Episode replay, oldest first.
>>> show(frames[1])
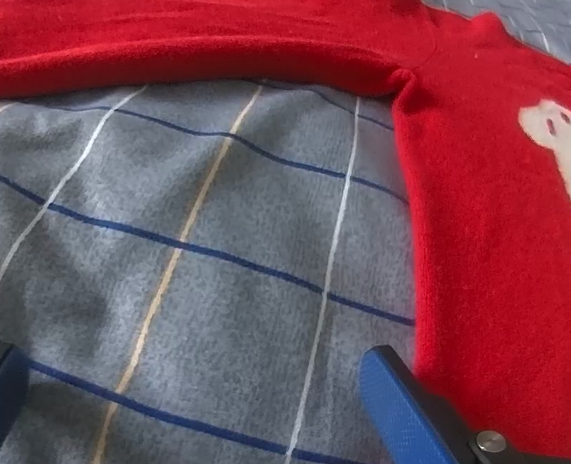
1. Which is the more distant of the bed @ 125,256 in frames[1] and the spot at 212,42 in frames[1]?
The spot at 212,42 in frames[1] sits farther back.
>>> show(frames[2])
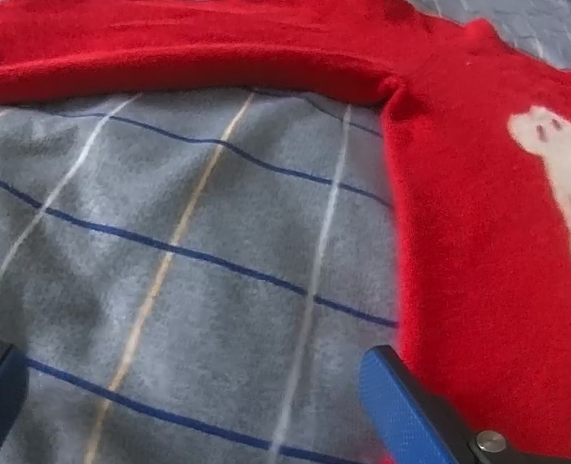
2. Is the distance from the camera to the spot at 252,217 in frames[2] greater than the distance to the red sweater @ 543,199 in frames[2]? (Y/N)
N
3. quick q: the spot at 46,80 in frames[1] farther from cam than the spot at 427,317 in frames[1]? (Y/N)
Y
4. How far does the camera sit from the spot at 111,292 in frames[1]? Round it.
Somewhere near 0.12 meters.
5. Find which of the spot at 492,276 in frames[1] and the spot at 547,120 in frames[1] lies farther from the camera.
Probably the spot at 547,120 in frames[1].
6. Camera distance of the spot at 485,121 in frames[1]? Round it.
It's 0.22 meters away.
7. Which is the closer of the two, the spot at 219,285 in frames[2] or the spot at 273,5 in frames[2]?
Should be the spot at 219,285 in frames[2].
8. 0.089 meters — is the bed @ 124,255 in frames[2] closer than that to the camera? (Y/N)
N
